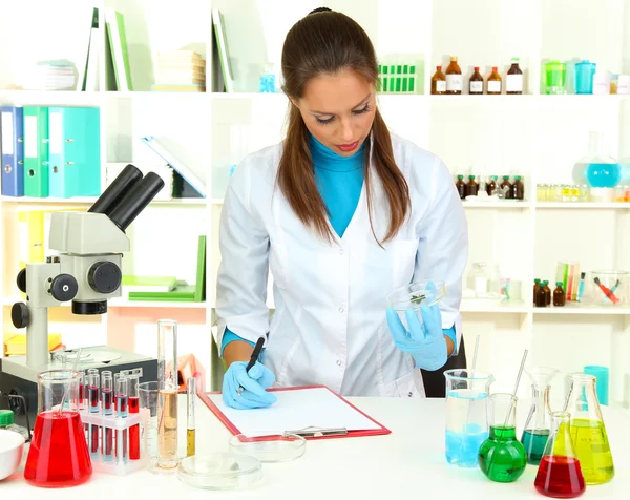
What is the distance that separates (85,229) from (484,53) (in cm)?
261

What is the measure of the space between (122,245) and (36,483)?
427mm

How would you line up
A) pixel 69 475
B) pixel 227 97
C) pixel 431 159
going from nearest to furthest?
pixel 69 475 < pixel 431 159 < pixel 227 97

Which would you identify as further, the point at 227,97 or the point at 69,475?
the point at 227,97

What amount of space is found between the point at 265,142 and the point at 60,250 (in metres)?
2.30

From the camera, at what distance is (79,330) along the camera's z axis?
3748 millimetres

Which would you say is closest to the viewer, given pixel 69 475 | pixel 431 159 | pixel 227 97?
pixel 69 475

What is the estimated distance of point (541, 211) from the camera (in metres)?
3.67

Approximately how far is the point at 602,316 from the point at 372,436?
257cm

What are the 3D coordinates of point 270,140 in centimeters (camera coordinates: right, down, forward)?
(-20, -48, 365)

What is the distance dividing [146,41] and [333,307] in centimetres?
219

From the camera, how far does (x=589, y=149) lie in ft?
11.8

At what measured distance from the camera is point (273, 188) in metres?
1.90

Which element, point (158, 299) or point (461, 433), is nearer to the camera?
point (461, 433)

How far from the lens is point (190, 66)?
3398mm

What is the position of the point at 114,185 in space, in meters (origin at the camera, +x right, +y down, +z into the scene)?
(-0.35, -0.11, 1.47)

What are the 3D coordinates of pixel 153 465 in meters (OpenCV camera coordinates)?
(-0.25, 0.33, 1.28)

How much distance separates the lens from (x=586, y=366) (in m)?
3.71

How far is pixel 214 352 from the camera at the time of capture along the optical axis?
11.5 ft

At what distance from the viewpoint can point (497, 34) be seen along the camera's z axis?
3.59 meters

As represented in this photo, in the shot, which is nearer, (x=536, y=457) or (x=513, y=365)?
(x=536, y=457)

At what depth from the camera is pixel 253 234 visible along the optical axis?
191 centimetres

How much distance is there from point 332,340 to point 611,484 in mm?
765
